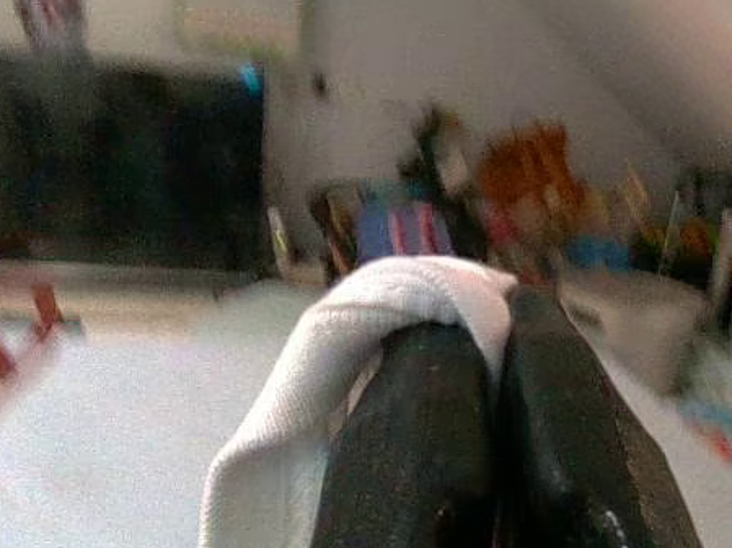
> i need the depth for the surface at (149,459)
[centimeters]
50.5 cm, roughly.
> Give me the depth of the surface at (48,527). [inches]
Its depth is about 16.6 in.
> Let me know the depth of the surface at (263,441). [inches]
3.1 in or so.
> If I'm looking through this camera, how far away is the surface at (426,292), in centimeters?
Approximately 8.0 cm.
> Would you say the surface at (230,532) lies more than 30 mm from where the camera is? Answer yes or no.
yes
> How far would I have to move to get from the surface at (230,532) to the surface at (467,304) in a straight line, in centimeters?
Just about 4.0 cm.
